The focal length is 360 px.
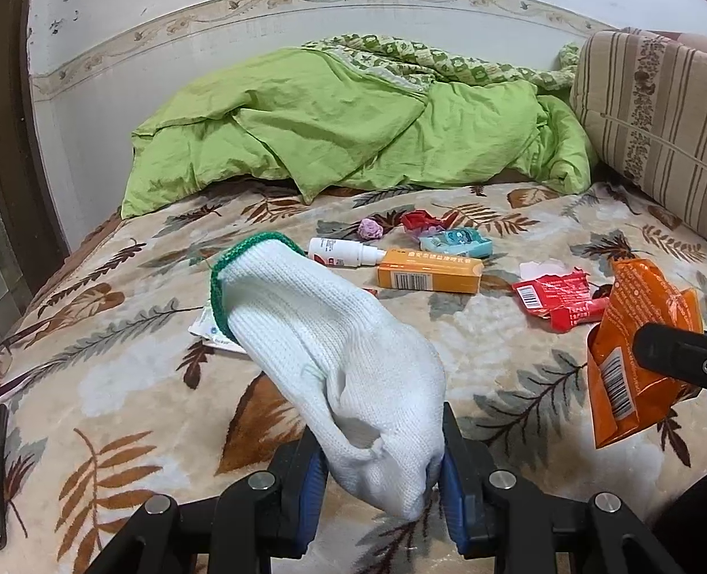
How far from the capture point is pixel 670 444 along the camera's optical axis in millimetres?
155

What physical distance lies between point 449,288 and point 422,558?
0.832 feet

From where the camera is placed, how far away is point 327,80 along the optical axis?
2.112 ft

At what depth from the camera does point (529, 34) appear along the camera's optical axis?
849 mm

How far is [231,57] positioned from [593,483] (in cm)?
113.3

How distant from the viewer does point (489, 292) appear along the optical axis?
342 mm

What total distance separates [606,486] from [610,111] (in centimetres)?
79.7

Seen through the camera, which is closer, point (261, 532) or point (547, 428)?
point (261, 532)

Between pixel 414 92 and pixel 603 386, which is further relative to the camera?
pixel 414 92

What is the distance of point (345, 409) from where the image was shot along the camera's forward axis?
8.9cm

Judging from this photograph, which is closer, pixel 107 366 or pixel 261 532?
pixel 261 532

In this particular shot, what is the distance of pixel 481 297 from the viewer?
0.337 meters

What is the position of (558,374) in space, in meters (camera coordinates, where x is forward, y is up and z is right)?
(0.227, -0.063, 0.153)

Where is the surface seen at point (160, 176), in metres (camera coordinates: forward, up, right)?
(0.657, 0.244, -0.416)

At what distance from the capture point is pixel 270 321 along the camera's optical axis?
0.355 feet

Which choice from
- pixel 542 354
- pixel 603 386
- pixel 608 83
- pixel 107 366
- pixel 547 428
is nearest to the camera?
pixel 603 386

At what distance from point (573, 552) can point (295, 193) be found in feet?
2.246

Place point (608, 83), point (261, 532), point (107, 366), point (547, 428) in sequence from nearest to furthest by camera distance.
1. point (261, 532)
2. point (547, 428)
3. point (107, 366)
4. point (608, 83)

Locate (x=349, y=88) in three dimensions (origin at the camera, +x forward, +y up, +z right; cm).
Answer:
(65.4, 41.3, -1.6)

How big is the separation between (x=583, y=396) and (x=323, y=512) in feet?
0.628

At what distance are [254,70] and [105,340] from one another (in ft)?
2.076

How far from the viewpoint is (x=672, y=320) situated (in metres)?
0.095

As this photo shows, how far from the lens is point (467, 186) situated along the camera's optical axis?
2.280ft
